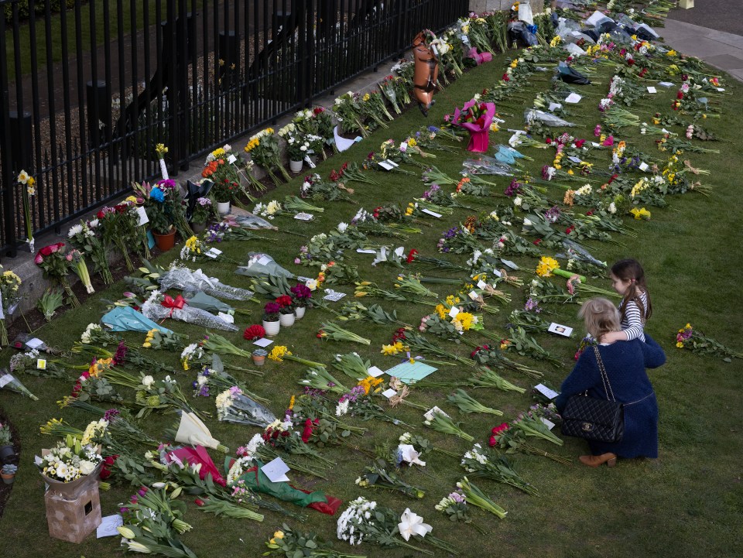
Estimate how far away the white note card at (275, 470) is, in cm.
566.4
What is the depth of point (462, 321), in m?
7.398
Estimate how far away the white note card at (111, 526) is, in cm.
524.2
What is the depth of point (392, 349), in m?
7.104
